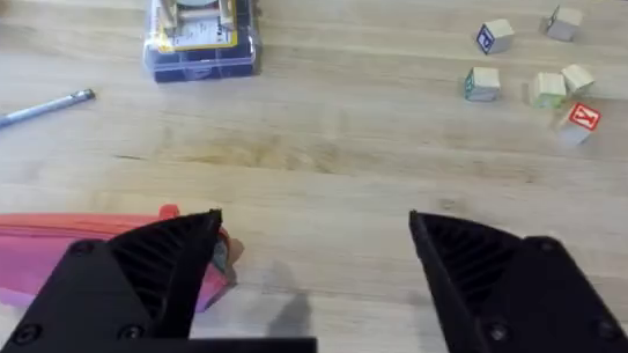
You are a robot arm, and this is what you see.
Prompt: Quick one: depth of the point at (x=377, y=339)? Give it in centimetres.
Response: 40.6 centimetres.

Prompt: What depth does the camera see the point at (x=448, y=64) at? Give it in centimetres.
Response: 55.7 centimetres.

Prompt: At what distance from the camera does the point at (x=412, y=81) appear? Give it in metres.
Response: 0.544 metres.

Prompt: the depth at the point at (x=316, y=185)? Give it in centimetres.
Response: 47.7 centimetres.

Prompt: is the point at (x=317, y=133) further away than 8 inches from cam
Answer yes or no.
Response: Yes.

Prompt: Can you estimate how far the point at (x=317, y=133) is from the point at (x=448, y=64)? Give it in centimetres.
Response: 20.3 centimetres.

